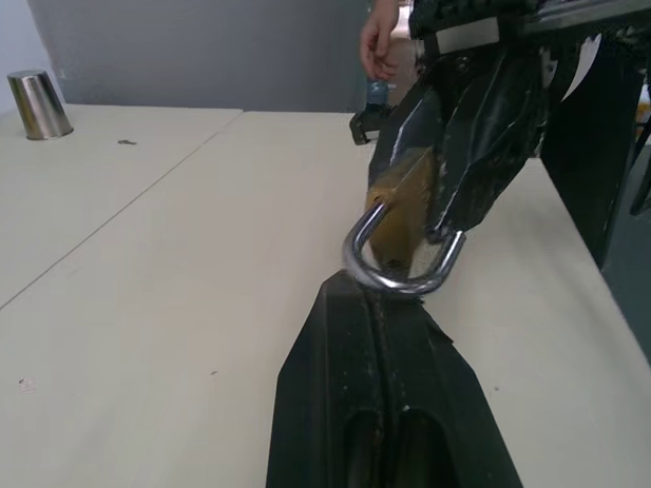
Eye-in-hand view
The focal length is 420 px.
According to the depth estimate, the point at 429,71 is 12.5 centimetres from the camera.
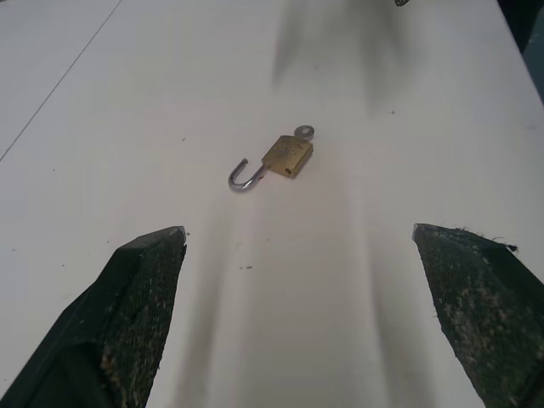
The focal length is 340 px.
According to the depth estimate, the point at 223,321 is 15.1 centimetres from the camera.
